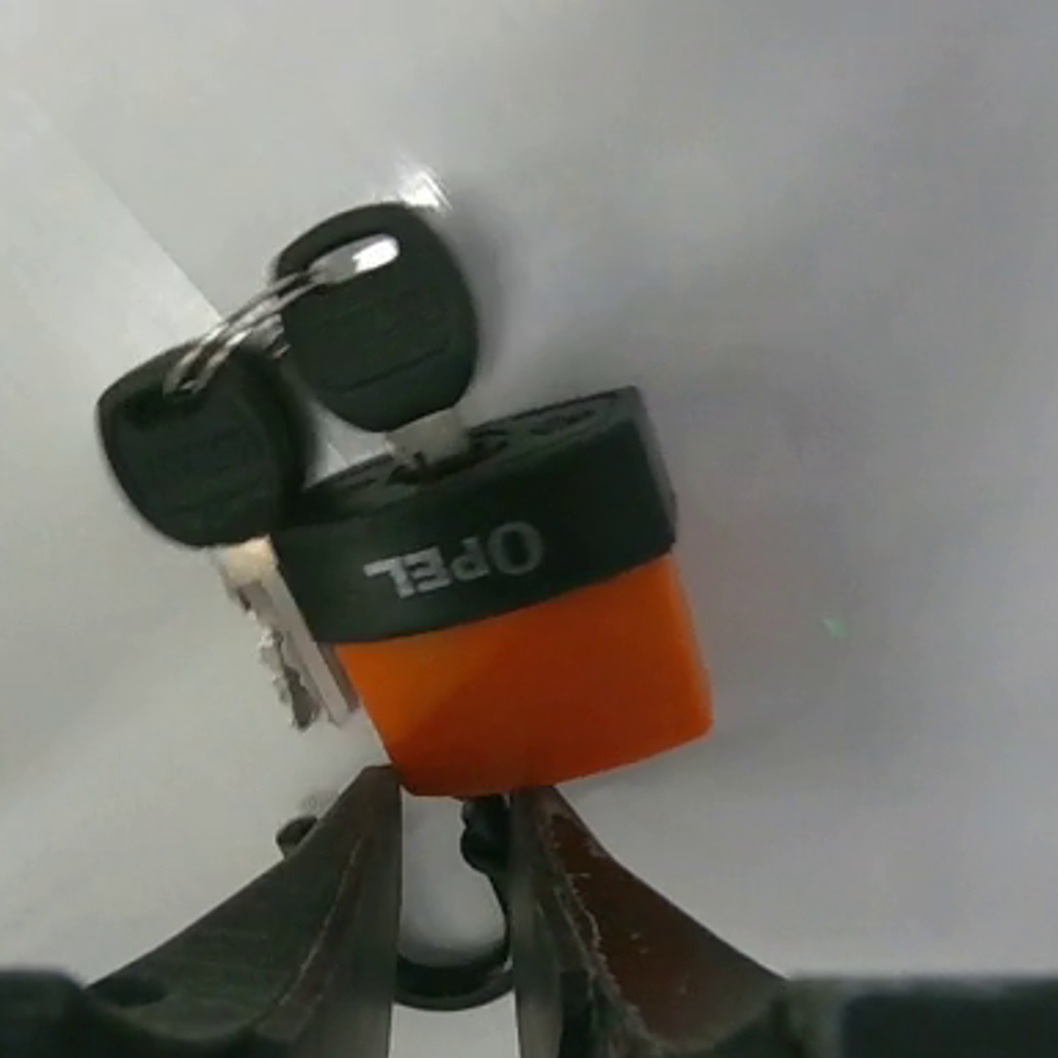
Lengthwise, the orange plastic lock cylinder at [568, 687] comes in at around 40 mm.
The breadth of the key at [384, 334] is about 22 mm.
The blocky orange padlock measures 41 mm across.
